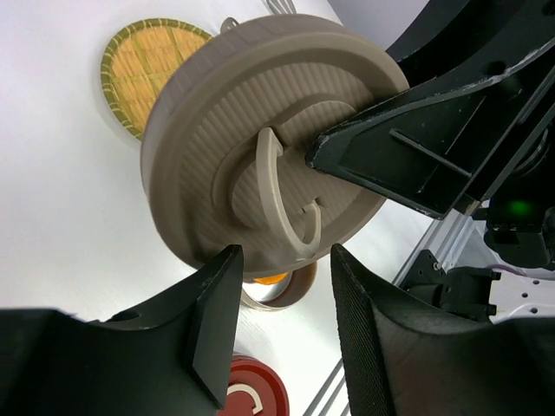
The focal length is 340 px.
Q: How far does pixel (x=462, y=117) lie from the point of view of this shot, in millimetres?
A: 149
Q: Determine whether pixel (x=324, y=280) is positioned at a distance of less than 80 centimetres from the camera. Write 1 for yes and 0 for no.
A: 1
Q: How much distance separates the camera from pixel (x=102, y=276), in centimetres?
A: 34.5
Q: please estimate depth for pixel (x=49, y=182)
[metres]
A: 0.336
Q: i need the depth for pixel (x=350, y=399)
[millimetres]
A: 101
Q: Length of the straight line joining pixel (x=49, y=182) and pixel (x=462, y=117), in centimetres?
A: 36.5
